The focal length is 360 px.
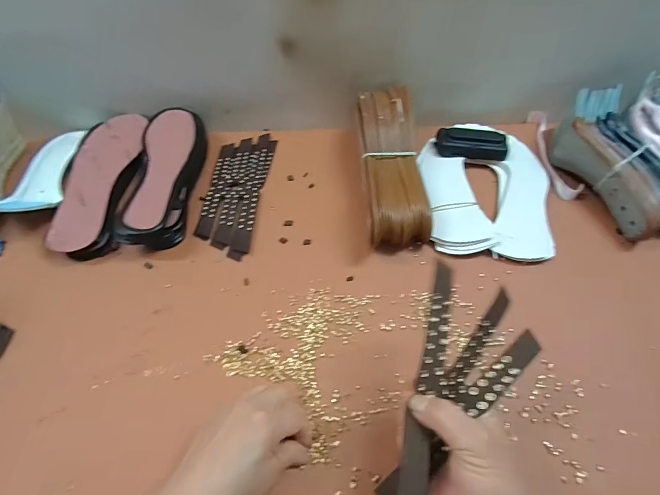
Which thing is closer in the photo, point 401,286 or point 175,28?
point 401,286

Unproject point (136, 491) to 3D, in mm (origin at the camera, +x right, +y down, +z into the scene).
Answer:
(-164, 208, 328)

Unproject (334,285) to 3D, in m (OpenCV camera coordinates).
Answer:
(0.007, 0.044, 0.427)

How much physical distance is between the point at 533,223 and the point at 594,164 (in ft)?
0.409

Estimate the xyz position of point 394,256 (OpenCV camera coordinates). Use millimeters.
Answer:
(83, 11, 451)

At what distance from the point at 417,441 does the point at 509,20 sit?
2.059 ft

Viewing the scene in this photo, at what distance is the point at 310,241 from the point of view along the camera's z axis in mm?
467

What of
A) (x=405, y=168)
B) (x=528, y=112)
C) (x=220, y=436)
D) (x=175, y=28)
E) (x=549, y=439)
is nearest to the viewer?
(x=220, y=436)

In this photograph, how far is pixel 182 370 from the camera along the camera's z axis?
378mm

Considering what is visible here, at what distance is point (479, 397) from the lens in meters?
0.265

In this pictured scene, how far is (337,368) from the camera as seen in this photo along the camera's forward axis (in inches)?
14.68

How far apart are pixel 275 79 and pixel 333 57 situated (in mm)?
92

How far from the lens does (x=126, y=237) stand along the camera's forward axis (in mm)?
424

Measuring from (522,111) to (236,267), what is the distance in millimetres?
538

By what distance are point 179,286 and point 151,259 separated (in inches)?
2.19

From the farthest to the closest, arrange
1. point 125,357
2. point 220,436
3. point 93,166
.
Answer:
point 93,166
point 125,357
point 220,436

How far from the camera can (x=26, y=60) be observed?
78.4cm

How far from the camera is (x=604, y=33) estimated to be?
102.0 cm

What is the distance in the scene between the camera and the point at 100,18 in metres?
0.869

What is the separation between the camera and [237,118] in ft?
1.984

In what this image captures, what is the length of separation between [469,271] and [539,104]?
36.5 cm

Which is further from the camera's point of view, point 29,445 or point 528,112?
point 528,112

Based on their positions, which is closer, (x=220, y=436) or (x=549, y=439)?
(x=220, y=436)
